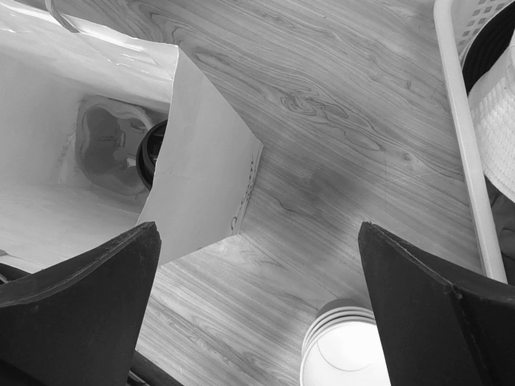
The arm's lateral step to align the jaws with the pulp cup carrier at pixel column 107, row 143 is 0.19 m to the left.
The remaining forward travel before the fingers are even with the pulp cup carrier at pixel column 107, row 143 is 0.23 m.
